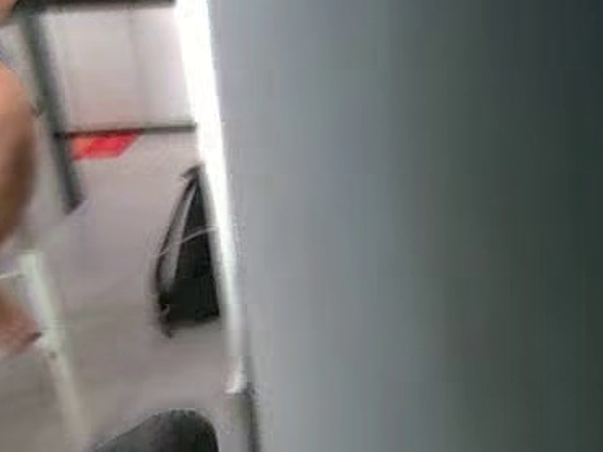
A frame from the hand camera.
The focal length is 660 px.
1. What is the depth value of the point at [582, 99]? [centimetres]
6.7 cm
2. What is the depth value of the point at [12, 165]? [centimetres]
105.4 cm
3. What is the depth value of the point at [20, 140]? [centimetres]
105.4 cm
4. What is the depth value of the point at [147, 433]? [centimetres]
9.1 cm
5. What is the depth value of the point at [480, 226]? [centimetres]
7.9 cm
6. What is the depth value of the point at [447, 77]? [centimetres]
7.1 cm
